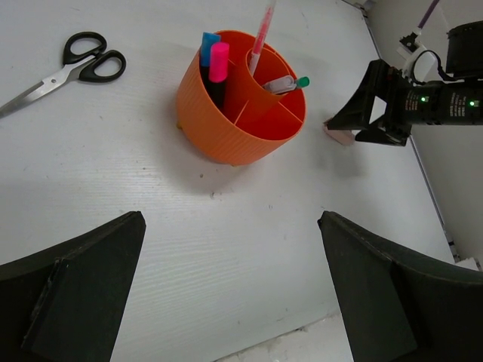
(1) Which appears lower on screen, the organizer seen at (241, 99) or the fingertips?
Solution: The fingertips
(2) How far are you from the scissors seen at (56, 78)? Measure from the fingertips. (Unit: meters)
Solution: Roughly 0.283 meters
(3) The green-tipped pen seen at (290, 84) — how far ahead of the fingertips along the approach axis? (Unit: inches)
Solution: Roughly 6.9 inches
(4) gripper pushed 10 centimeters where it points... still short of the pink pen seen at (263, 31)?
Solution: Yes
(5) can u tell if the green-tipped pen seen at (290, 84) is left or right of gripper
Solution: Right
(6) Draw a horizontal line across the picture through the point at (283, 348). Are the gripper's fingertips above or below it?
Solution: Above
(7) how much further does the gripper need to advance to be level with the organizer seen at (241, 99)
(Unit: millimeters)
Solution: Roughly 196 millimeters
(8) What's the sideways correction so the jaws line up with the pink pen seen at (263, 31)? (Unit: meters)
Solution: Right: 0.027 meters
